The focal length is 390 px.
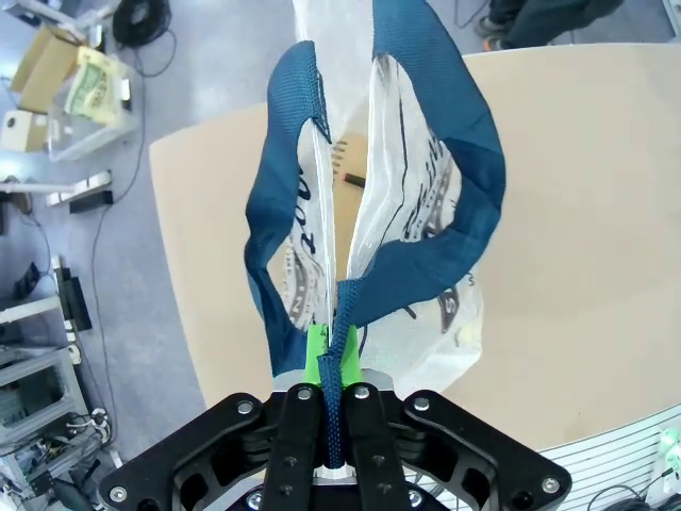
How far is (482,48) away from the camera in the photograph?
1.200 metres

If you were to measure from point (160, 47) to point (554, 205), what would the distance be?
5.804ft

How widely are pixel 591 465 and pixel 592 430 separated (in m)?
0.260

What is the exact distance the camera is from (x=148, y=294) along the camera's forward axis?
5.325ft

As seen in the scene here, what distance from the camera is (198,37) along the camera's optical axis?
1.427 metres

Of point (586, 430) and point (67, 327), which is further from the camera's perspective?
point (67, 327)

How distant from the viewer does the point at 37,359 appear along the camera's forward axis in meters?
1.591

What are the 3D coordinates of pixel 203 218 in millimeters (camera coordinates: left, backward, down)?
(206, -557, -63)

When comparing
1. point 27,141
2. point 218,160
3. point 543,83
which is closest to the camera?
point 543,83

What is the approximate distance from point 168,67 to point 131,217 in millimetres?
709

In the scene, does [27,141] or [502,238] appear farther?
[27,141]

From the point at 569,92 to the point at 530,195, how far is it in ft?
0.537

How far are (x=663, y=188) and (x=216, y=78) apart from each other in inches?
61.58

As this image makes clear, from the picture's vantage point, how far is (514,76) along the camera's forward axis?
0.445m

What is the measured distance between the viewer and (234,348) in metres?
0.575

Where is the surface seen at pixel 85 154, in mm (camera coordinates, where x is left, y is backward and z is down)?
(1297, -1619, -540)

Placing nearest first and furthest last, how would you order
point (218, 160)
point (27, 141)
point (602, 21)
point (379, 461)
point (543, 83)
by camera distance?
1. point (379, 461)
2. point (543, 83)
3. point (218, 160)
4. point (602, 21)
5. point (27, 141)

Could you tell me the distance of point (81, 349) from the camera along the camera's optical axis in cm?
178.4

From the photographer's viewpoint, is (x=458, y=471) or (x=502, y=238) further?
(x=502, y=238)

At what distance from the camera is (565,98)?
43.4cm

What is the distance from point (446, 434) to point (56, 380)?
2.356 m

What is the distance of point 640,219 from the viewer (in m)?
0.432

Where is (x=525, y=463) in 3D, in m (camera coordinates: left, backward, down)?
(-0.045, -0.078, 0.050)
